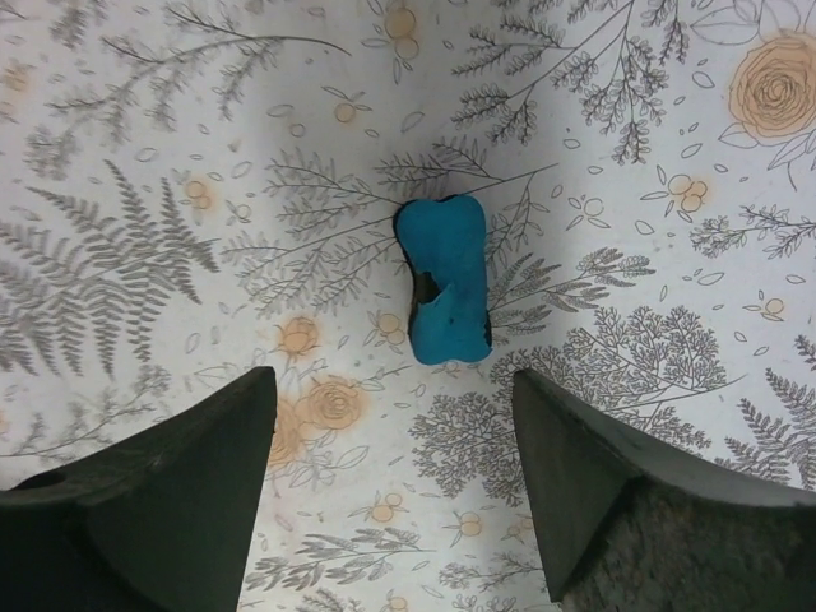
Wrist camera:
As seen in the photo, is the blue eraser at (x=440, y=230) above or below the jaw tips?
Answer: Above
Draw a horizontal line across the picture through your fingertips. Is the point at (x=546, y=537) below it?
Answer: Yep
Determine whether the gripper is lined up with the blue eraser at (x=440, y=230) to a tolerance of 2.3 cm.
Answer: Nope
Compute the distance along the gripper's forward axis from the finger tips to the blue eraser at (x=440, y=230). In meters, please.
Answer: Approx. 0.089 m
